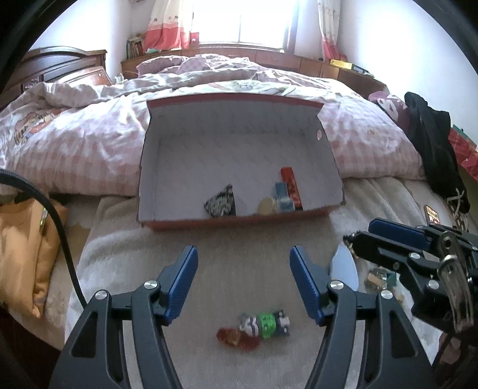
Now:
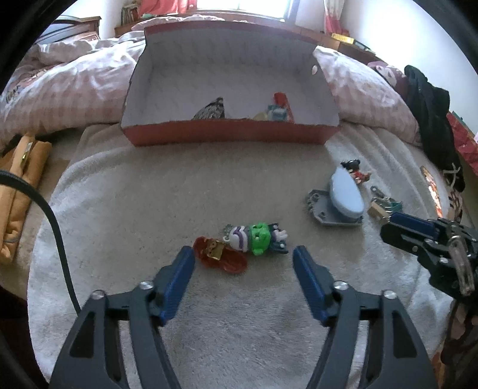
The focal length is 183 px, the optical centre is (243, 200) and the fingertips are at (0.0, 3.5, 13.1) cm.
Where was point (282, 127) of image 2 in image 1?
[288, 216]
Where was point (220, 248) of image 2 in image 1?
[238, 334]
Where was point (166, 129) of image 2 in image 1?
[182, 224]
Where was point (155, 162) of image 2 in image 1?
[174, 249]
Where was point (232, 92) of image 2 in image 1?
[240, 169]
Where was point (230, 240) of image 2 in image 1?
[245, 329]
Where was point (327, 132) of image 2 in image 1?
[331, 208]
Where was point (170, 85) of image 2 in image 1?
[179, 161]
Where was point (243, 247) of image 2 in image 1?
[255, 334]
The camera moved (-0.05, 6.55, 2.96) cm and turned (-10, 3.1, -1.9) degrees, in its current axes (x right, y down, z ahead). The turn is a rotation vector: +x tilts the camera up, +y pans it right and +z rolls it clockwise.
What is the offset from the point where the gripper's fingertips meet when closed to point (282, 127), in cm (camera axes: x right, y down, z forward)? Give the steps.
In image 1: (288, 216)
Lens distortion: too large to triangulate
Depth by eye ≈ 20.1 cm
Right of the camera ≈ 4.6 cm
Down from the camera ≈ -8.6 cm
Offset = (right, down, depth) − fingertips = (4.6, -8.6, 20.1) − (0.0, 3.5, 13.1) = (4.6, -12.1, 7.0) cm
Between the fingers? no
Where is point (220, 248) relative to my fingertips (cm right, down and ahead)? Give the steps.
In image 1: (238, 334)
Lens distortion: too large to triangulate
Depth by eye ≈ 12.4 cm
Right of the camera = (x − centre x) × depth ÷ focal length = (220 − 243) × 12.4 ÷ 183 = -1.6 cm
Down from the camera = (y − centre y) × depth ÷ focal length = (248 − 200) × 12.4 ÷ 183 = 3.3 cm
Offset = (right, down, depth) − fingertips = (-1.6, 3.3, 12.4) − (0.0, 3.5, 13.1) = (-1.6, -0.2, -0.7) cm
Between the fingers? yes
